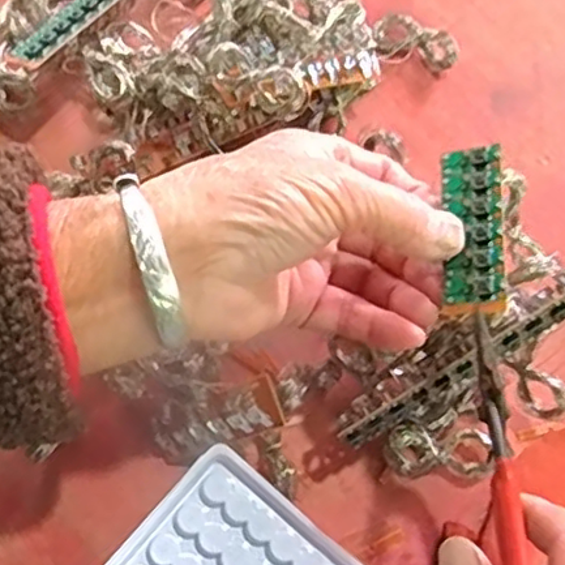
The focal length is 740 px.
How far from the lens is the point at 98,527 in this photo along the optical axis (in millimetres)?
307

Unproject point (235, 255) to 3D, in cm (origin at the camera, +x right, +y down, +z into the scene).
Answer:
(-1.5, -0.8, 23.4)

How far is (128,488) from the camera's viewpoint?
31.4 centimetres

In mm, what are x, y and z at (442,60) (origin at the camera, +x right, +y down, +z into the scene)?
(83, -115, 415)

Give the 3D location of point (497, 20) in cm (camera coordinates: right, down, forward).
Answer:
(11.8, -14.5, 44.5)

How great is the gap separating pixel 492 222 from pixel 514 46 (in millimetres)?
202

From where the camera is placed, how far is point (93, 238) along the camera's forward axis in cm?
22.3

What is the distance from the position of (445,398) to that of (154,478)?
0.131m

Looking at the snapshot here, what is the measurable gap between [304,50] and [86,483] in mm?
224

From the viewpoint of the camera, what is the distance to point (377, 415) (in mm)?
295

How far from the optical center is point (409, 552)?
319mm

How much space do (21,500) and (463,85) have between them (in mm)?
309

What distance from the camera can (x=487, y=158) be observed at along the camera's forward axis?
0.285 metres

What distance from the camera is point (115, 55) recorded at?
38.0 centimetres

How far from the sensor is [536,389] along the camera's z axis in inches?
13.04

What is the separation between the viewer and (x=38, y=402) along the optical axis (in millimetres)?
219
